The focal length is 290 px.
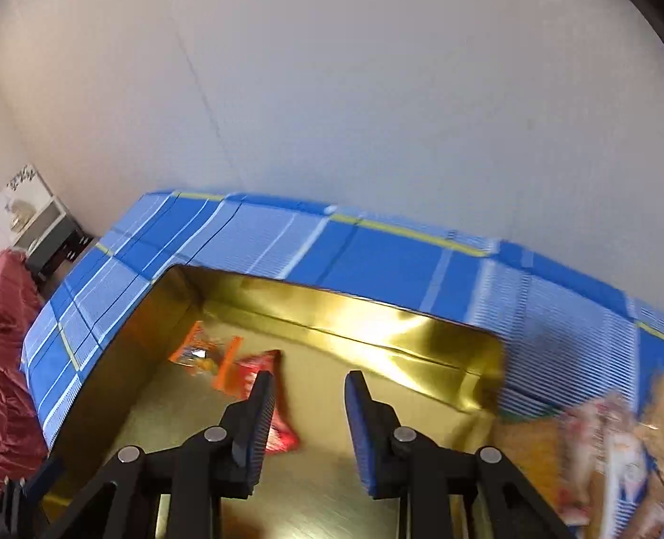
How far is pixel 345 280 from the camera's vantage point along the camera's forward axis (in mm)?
255

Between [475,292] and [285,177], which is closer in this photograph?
[475,292]

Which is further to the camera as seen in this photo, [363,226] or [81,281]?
[81,281]

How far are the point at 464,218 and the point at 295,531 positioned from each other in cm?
31.9

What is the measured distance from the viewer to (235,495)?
0.186 feet

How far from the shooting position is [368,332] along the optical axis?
0.635 feet

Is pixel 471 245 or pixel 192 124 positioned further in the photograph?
pixel 192 124

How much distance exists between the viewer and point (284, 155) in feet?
1.162

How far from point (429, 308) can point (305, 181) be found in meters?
0.237

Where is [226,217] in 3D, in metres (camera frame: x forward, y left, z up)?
(0.370, 0.140, 0.072)

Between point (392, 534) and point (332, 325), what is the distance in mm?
151

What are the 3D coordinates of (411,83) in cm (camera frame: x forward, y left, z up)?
(21.6, -7.3, 16.9)

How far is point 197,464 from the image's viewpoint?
55mm

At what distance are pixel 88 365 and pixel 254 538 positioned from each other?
0.280 meters

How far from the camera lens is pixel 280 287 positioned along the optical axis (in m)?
0.201

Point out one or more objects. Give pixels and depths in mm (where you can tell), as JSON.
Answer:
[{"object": "gold tin box", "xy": [410, 331], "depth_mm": 172}, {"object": "orange-ended clear candy", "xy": [204, 352]}, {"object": "blue plaid cloth", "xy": [363, 255], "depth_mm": 270}, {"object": "red snack packet", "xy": [254, 371]}]

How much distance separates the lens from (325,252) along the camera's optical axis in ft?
0.930

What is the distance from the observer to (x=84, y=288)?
1.182 ft
